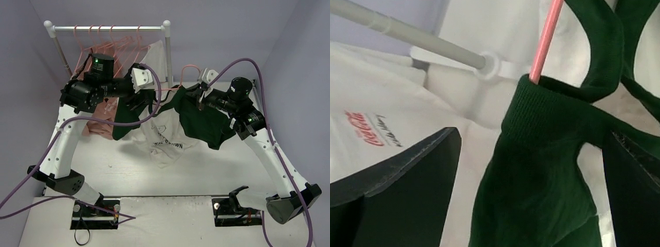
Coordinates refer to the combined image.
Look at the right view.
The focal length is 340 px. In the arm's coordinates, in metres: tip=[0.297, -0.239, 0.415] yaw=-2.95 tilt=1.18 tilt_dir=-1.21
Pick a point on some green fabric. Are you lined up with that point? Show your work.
Green fabric: pixel (537, 232)
Going straight down, the gripper lands at: (529, 136)
Error right in the picture ≈ -0.004 m
Error up in the picture ≈ -0.042 m
Picture right, in the arm's axes = (cos(yaw), sin(yaw)) = (cos(-2.95), sin(-2.95)) = (-0.982, -0.190)
Picture up, in the arm's axes = (-sin(yaw), cos(yaw)) = (0.190, -0.982)
Move = error right * picture right + error up * picture up = -0.004 * (-0.982, -0.190) + (-0.042) * (0.190, -0.982) = (-0.004, 0.042) m
Target = tip + move = (0.297, -0.239) + (-0.004, 0.042) = (0.293, -0.197) m
Length of the move = sqrt((-0.004)^2 + 0.042^2) = 0.042 m
Lined up (within 0.02 m)? 0.042 >= 0.02, so no
